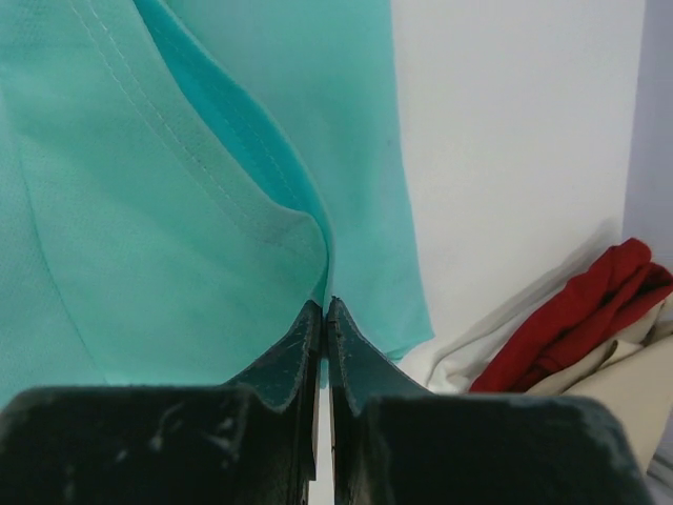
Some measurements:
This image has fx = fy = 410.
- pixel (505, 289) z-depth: 0.333 m
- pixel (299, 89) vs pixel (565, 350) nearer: Pixel (299, 89)
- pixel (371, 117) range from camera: 0.229 m
